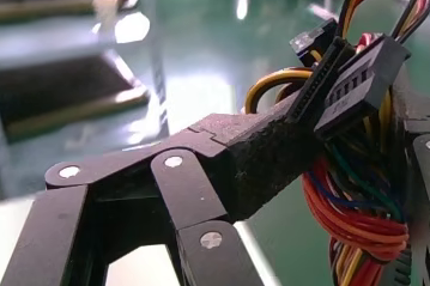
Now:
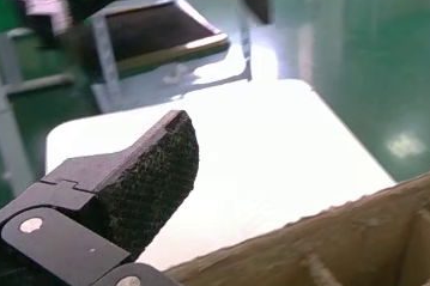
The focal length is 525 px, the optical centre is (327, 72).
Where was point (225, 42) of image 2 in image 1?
[144, 97]
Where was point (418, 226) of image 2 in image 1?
out of view
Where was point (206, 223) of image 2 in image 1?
out of view
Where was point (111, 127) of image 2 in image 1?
out of view
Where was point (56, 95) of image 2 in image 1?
out of view
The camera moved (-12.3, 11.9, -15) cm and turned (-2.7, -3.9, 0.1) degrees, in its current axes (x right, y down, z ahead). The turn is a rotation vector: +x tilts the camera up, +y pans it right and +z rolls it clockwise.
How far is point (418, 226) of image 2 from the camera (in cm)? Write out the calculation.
Match in image 1: out of view, so can't triangulate
Depth by eye ≈ 54.5 cm
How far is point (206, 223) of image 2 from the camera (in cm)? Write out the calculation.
Match in image 1: out of view, so can't triangulate
Depth by eye ≈ 87.2 cm
